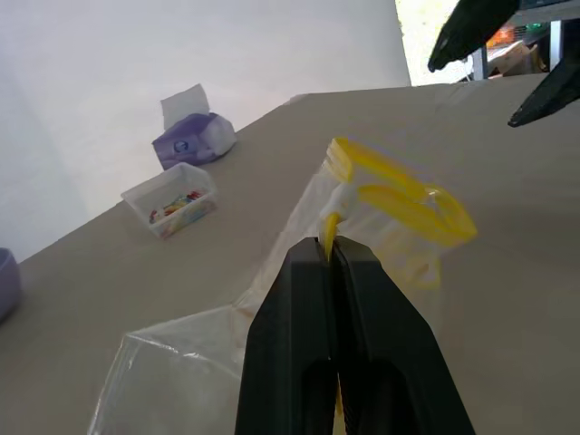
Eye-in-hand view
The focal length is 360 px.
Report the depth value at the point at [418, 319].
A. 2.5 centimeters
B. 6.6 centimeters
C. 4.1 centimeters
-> B. 6.6 centimeters
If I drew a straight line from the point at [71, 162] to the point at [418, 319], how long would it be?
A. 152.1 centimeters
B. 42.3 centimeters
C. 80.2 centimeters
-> C. 80.2 centimeters
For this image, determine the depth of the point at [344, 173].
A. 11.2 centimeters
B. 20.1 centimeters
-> A. 11.2 centimeters
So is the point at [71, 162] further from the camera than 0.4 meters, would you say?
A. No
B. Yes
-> B. Yes
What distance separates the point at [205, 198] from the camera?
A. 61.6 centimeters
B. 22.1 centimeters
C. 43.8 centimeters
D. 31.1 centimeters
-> C. 43.8 centimeters
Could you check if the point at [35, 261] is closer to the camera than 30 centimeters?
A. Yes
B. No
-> B. No
